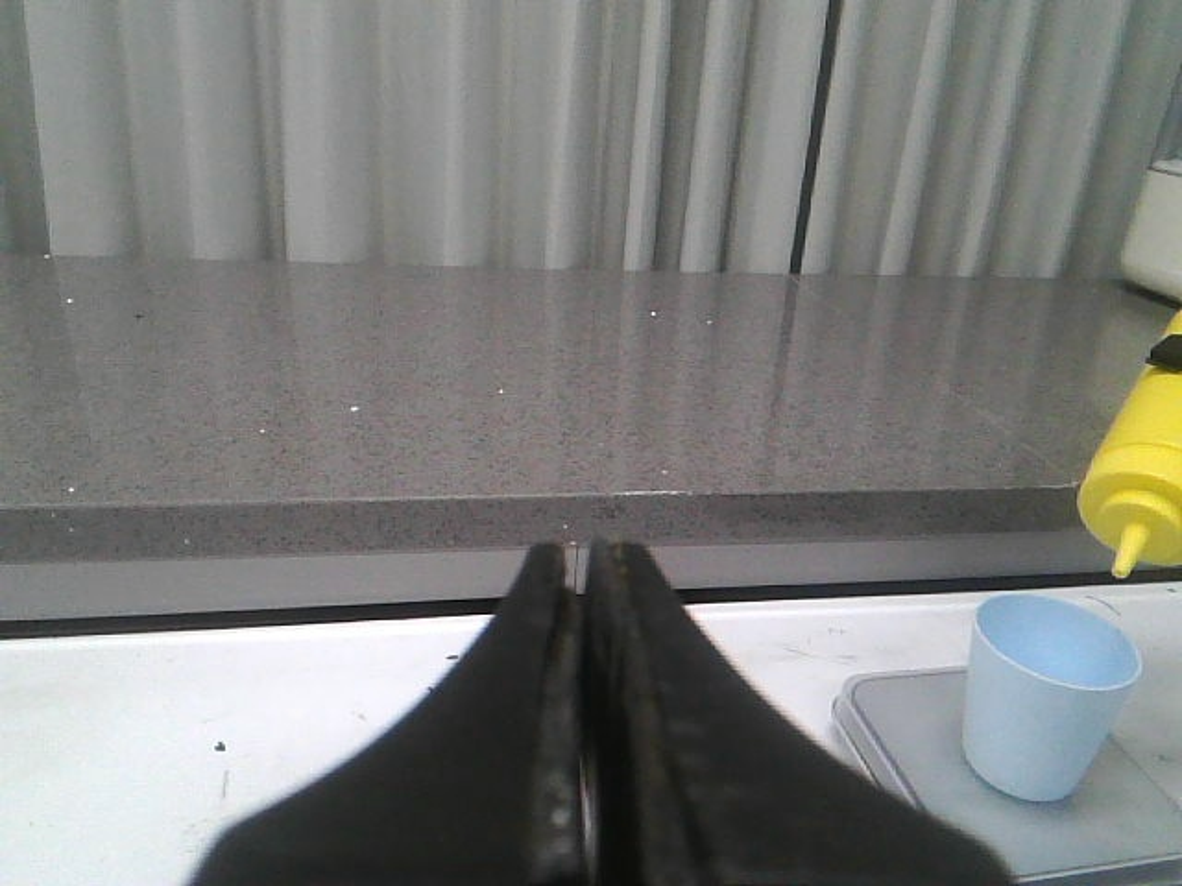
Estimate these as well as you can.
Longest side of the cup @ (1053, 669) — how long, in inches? Around 4.0 inches, longest side.
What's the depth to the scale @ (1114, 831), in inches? Maybe 17.7 inches.
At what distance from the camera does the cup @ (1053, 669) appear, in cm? Roughly 47.0 centimetres.
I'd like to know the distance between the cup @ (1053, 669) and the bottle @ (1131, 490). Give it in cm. It comes to 10.1 centimetres.
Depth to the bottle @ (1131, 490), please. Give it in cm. I'd say 44.8 centimetres.
